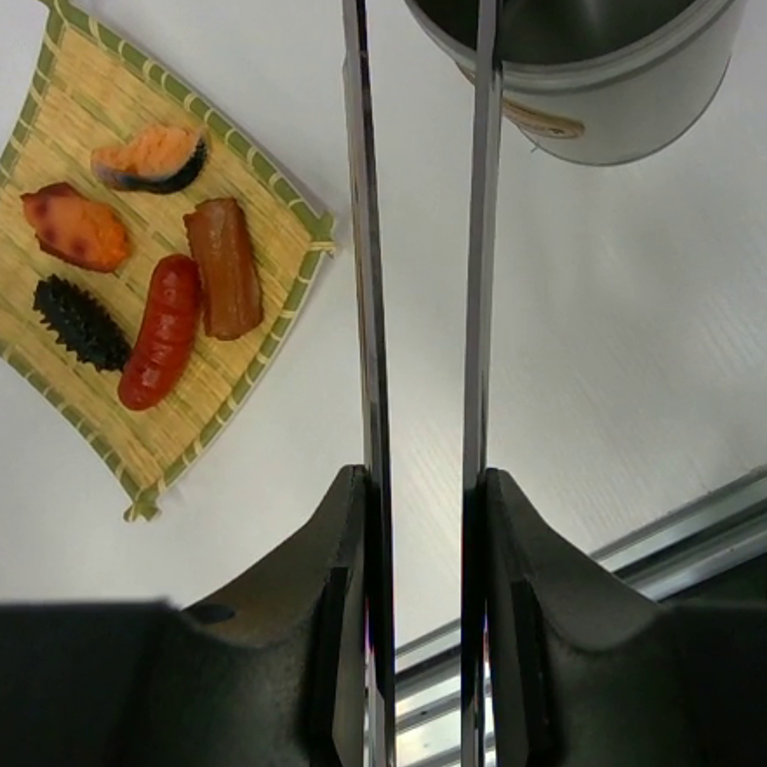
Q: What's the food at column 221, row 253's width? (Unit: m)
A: 0.030m
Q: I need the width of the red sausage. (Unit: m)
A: 0.028m
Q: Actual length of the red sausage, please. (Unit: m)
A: 0.091m
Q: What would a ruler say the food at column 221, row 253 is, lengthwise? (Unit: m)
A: 0.072m
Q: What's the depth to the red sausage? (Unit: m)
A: 0.374m
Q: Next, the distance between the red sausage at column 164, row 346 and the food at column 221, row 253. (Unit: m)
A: 0.063m
